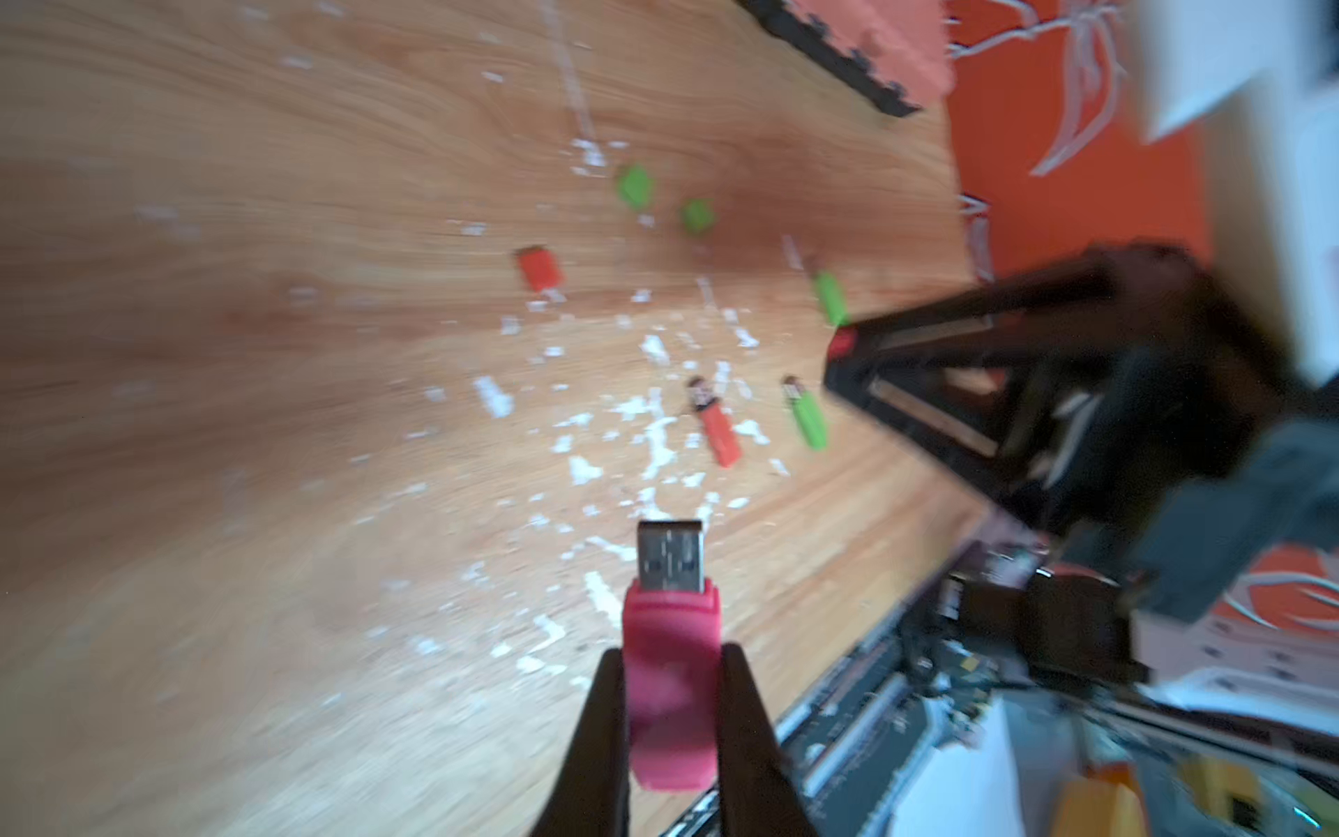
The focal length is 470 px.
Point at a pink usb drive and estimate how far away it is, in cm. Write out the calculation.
Pixel: (671, 605)
Edge pixels: (671, 521), (671, 791)
Span in the image = 791 − 521 = 270 px
True span ≈ 5.0 cm
Distance from the camera = focal length × true span ÷ span in the image = 470 × 5.0 ÷ 270 = 8.7 cm
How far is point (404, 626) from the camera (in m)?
0.186
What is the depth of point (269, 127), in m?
0.176
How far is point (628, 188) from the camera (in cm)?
27.6
